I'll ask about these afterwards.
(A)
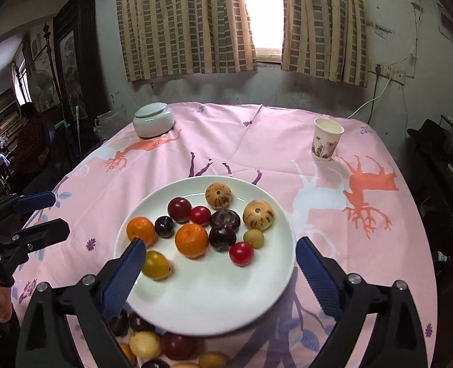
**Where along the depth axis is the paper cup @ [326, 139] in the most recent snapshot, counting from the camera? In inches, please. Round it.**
14 inches

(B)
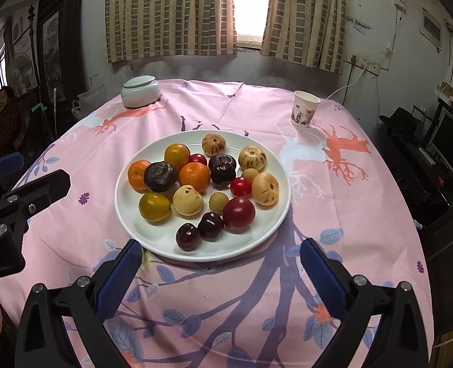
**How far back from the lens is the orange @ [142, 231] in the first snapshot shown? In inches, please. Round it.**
10 inches

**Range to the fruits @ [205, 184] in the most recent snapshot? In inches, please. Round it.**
10 inches

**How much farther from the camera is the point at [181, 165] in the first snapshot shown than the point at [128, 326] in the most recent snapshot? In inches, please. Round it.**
11 inches

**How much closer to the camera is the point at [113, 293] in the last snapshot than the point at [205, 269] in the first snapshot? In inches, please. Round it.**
7 inches

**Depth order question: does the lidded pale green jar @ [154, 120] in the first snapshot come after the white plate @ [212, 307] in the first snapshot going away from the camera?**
yes

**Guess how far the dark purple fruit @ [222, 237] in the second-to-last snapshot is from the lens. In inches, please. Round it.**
9 inches

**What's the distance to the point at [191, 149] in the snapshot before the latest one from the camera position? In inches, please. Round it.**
18 inches

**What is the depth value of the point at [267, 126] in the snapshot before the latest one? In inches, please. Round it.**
21 inches

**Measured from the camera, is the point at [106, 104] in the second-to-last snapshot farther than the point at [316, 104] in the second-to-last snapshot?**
yes

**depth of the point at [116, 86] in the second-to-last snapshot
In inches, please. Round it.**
50 inches

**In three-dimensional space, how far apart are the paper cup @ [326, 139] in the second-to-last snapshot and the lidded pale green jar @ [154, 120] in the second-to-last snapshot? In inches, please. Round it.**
18 inches

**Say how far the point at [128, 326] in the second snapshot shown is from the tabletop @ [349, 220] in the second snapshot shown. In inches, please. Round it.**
13 inches

